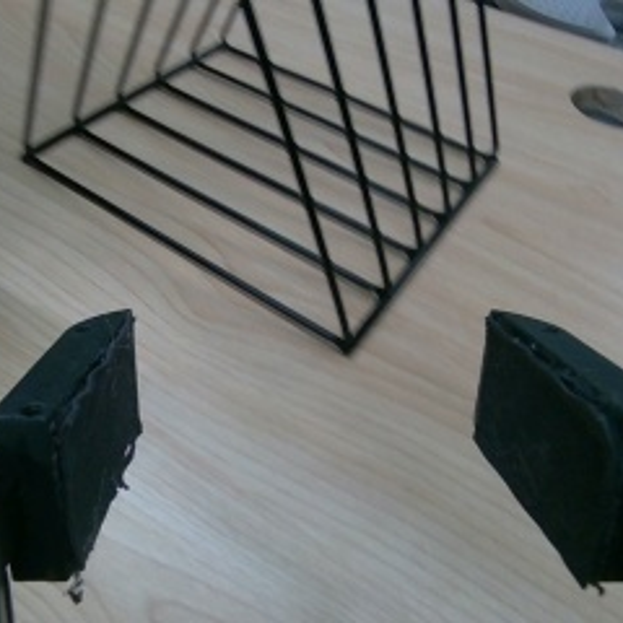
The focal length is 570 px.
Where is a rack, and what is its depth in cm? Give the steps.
Position in the image: (284, 211)
Edges: (50, 176), (486, 176)
Apparent span = 486 - 50 = 436 px
Physical span ~ 22.0 cm
Distance = focal length * physical span / apparent span = 570 * 22.0 / 436 = 28.8 cm
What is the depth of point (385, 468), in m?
0.192
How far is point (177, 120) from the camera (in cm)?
31.1
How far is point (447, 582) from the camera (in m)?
0.170
